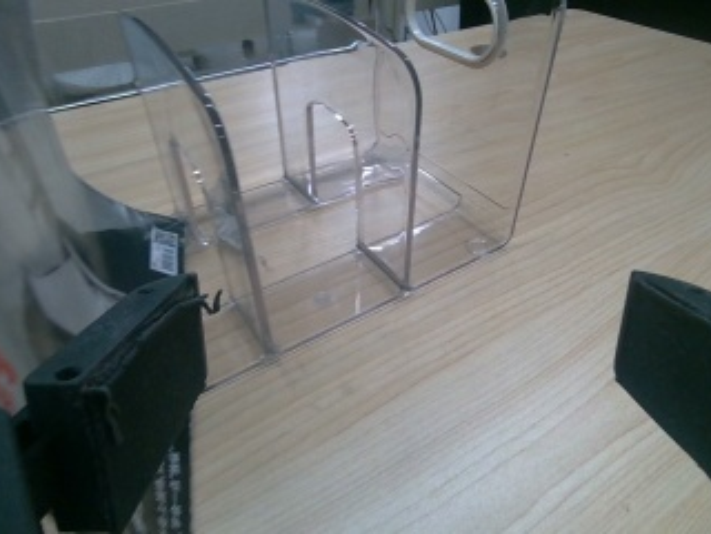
| more distant: the rack @ column 365, row 190 or the surface at column 672, row 119 | the surface at column 672, row 119 |
| distance camera to the surface at column 441, row 228 | 12.0 inches |
| depth of the surface at column 132, row 147 | 15.2 inches |
| farther object (the surface at column 385, row 341 | the surface at column 176, row 479) | the surface at column 385, row 341 |
| sensor-to-surface at column 696, row 83 distance | 19.4 inches |
